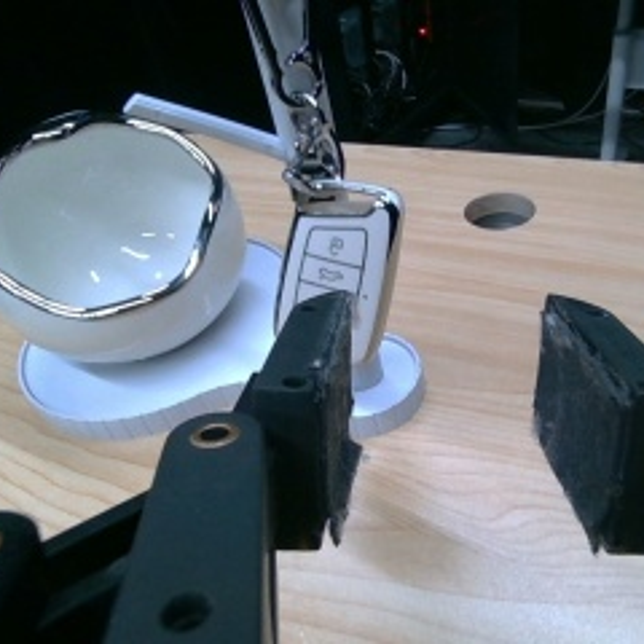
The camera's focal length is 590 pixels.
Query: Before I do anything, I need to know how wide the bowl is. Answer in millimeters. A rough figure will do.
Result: 128 mm
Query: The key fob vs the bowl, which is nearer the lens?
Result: The key fob
